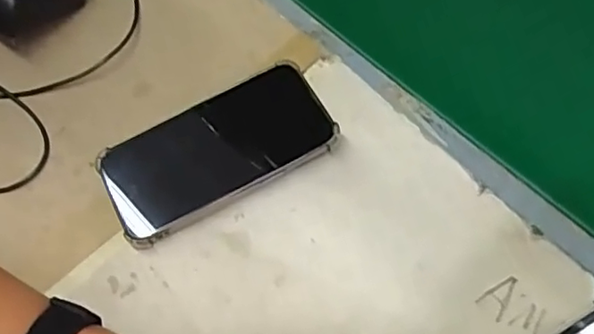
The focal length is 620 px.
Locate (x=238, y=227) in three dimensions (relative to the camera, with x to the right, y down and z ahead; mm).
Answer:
(-40, 42, 423)

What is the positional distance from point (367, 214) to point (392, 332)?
8.0cm

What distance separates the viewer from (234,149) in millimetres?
455

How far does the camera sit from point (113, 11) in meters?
0.507

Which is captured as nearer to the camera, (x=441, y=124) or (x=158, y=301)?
(x=158, y=301)

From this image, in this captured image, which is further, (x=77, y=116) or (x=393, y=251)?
(x=77, y=116)

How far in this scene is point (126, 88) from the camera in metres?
0.483

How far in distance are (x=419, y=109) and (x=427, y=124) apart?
15 mm

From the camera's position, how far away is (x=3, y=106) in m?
0.477

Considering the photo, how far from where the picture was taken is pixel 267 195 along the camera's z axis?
42.9cm

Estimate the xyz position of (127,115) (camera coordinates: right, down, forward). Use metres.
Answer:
(-0.130, -0.040, 0.469)

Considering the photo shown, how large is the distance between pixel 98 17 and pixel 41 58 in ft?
0.189

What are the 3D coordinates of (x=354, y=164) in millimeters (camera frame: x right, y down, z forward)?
(40, -2, 435)

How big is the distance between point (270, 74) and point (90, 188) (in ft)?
0.510

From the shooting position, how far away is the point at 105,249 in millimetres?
413

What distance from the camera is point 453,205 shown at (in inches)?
16.50

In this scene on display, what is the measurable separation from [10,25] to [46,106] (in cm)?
7.4

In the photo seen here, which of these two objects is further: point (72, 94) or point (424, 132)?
point (72, 94)

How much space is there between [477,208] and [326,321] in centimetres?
12.6

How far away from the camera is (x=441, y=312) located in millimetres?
393

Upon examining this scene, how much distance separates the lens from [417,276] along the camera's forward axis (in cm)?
40.4
